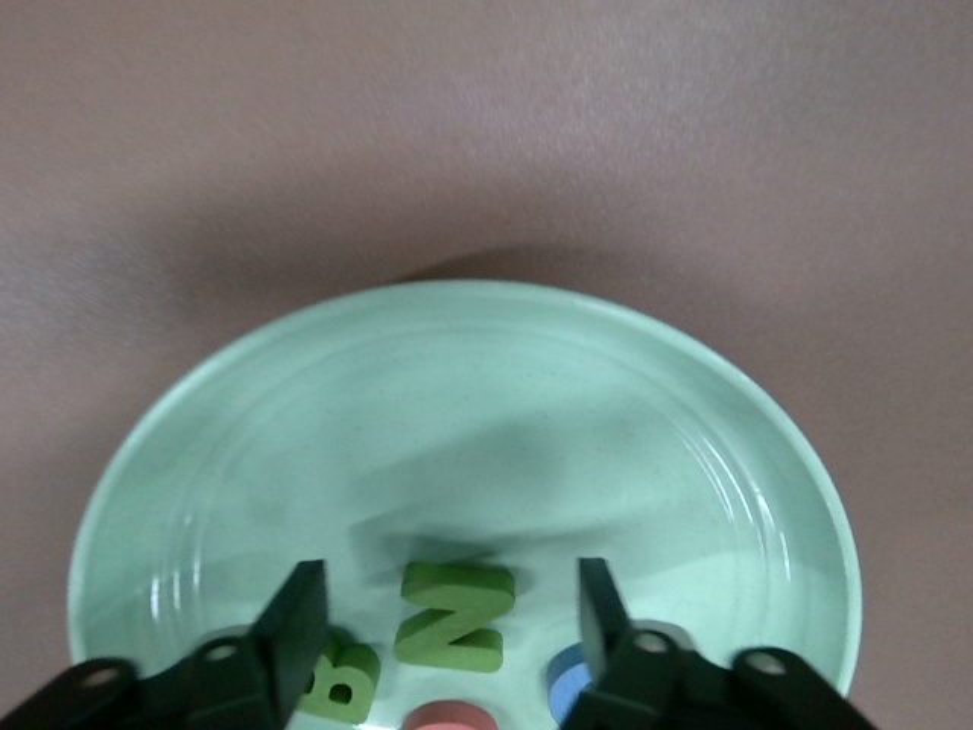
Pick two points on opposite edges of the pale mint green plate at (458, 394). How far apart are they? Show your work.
Actual span ≈ 17.2 cm
Edge pixels: (88, 505), (841, 505)
Span in pixels = 841 - 88 = 753 px
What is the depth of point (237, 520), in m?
0.159
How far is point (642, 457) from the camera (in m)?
0.155
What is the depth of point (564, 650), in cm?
17.5
